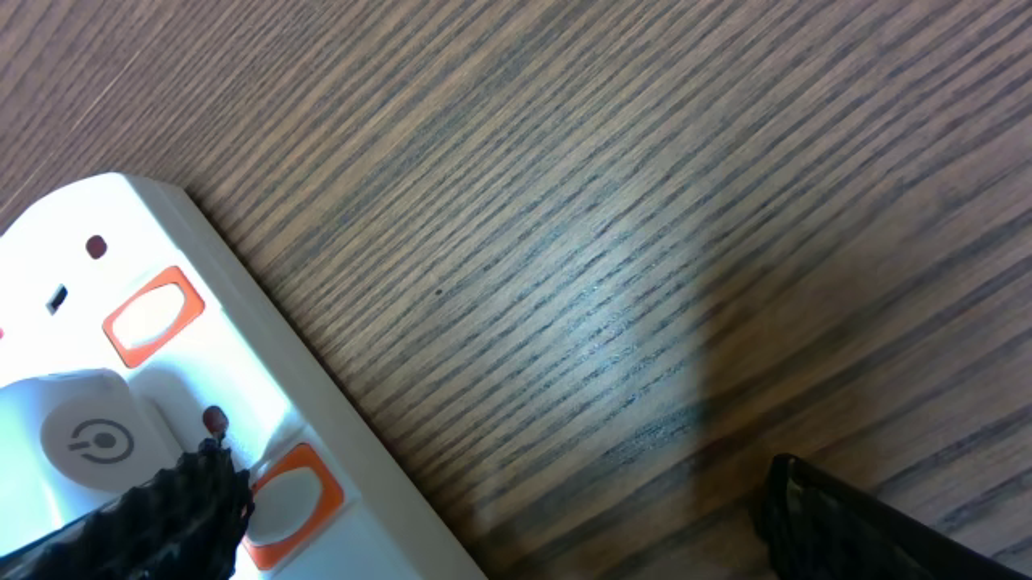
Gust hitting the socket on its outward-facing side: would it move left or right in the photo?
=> right
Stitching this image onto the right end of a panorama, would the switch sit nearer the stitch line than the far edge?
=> yes
